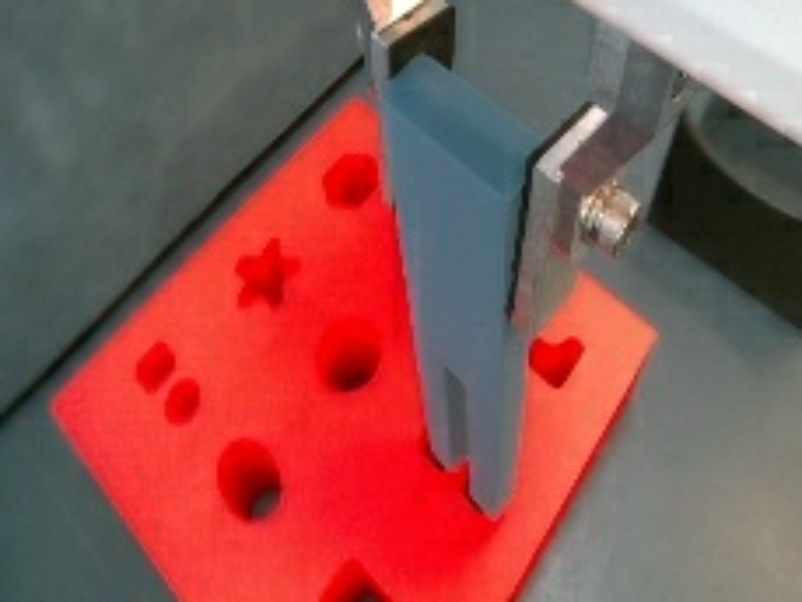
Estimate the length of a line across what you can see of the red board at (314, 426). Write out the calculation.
True size ≈ 22.8 cm
Edge pixels: (154, 302), (518, 586)
Size in the image = √((518 − 154)² + (586 − 302)²) = 462 px
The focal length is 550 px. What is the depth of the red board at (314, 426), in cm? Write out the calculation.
Distance from the camera = focal length × true size ÷ size in the image = 550 × 22.8 ÷ 462 = 27.1 cm
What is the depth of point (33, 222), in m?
0.336
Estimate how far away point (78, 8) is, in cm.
34.4
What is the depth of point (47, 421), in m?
0.336
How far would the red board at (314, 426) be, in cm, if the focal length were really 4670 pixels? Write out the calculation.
Distance from the camera = focal length × true size ÷ size in the image = 4670 × 22.8 ÷ 462 = 230.5 cm
